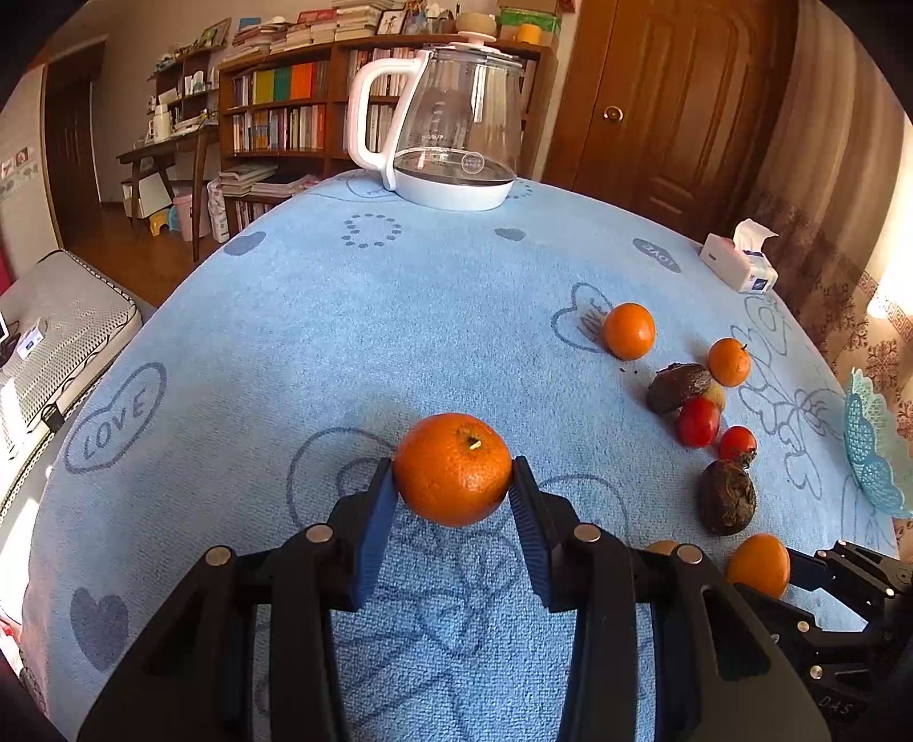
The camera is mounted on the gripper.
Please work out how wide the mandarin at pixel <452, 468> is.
3.8 centimetres
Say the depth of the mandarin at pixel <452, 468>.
10.1 centimetres
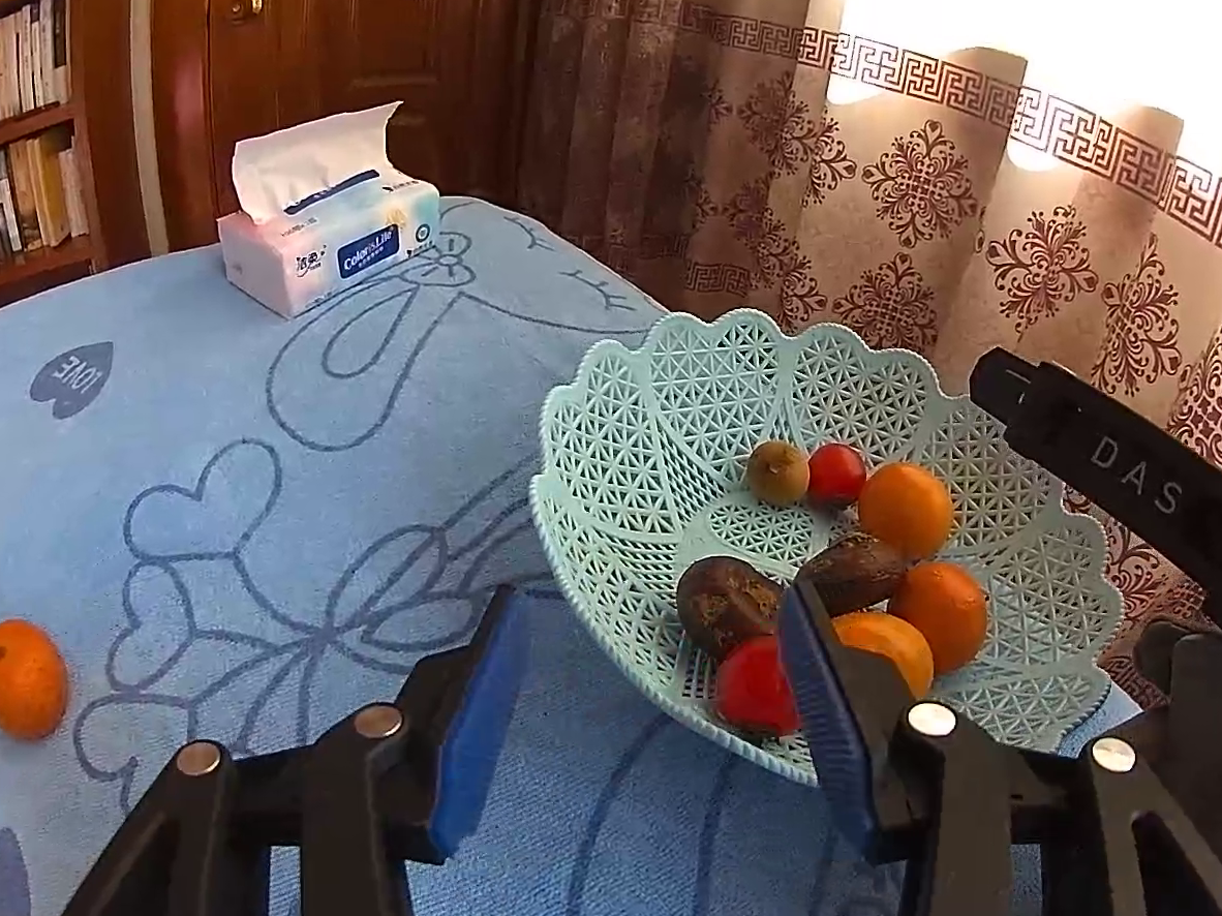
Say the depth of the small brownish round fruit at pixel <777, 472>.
25.4 centimetres
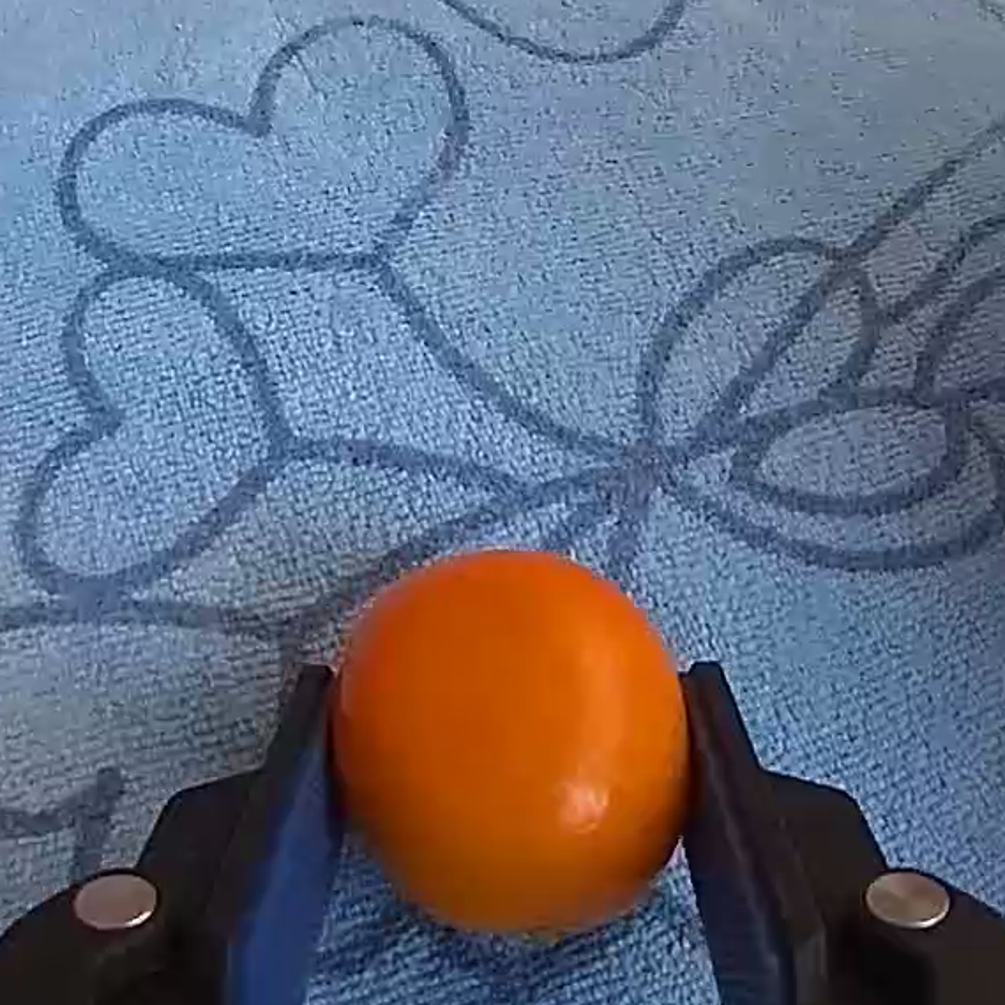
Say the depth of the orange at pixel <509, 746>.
9.8 centimetres
